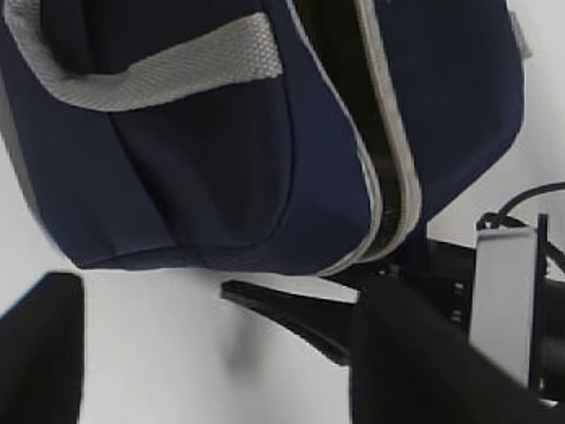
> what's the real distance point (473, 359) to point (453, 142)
It's about 21.3 centimeters.
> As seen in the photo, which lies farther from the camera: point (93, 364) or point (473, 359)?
Probably point (93, 364).
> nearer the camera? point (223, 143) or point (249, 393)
Point (223, 143) is closest.
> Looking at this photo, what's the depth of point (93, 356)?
Somewhere near 43.1 centimeters.
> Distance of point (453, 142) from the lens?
30.1 centimeters, roughly.
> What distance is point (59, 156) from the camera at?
I'd estimate 36.7 centimeters.
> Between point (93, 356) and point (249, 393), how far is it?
Best guess: 9.9 centimeters.
